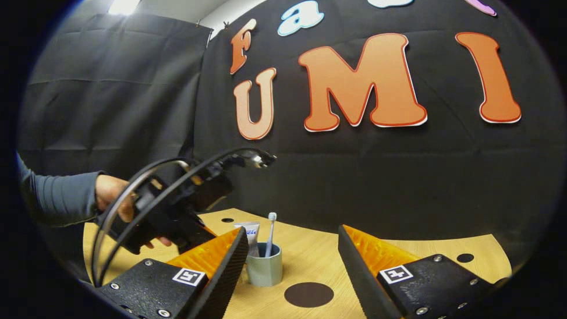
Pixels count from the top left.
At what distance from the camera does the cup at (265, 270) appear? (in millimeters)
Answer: 288 millimeters.
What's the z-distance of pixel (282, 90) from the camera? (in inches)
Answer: 25.3 inches.
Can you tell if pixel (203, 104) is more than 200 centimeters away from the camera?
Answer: No.
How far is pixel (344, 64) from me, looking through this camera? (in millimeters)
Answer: 458 millimeters.
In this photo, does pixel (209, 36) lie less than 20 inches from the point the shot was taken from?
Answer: No.
